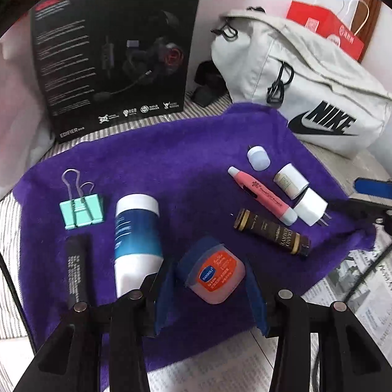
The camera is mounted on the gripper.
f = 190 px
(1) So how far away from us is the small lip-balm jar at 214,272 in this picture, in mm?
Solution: About 99 mm
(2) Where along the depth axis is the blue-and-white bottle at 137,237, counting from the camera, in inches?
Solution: About 4.8 in
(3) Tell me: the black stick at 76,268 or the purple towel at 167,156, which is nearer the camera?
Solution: The black stick
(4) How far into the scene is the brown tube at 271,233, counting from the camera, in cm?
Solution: About 15.9 cm
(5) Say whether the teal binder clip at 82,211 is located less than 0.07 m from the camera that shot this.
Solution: No
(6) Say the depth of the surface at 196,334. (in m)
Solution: About 0.113 m
